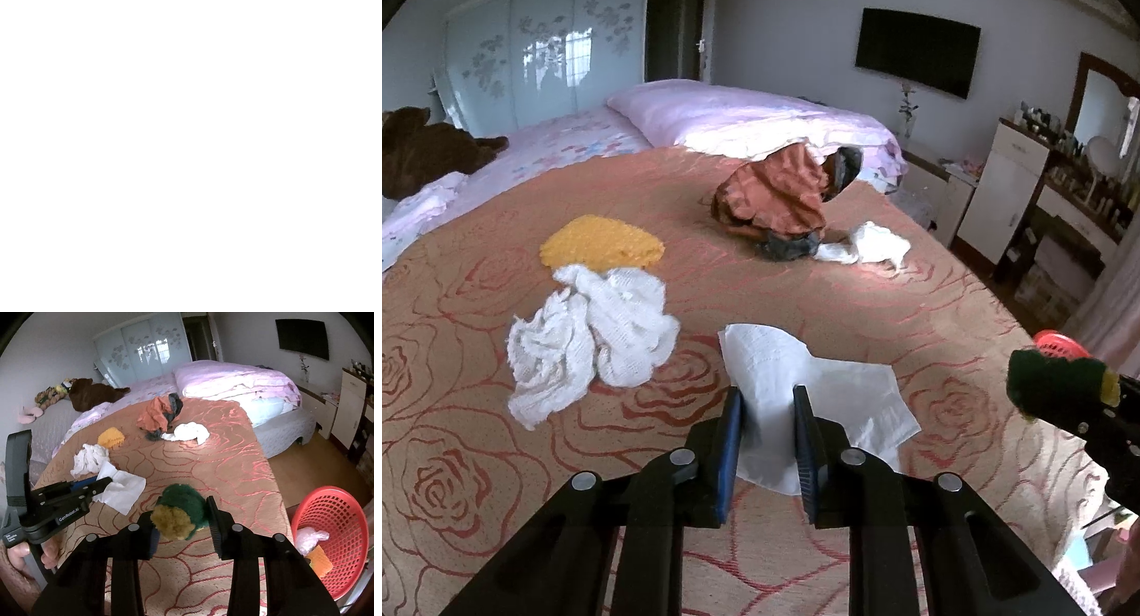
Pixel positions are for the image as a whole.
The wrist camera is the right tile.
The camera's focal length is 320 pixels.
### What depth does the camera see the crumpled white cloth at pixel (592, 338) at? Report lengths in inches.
4 inches

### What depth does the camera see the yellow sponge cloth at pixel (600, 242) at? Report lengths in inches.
7 inches

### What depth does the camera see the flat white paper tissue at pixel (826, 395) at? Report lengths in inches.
5 inches

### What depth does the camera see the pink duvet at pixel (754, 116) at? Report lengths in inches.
29 inches

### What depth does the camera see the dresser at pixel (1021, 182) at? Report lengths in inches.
40 inches

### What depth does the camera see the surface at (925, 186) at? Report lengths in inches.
58 inches

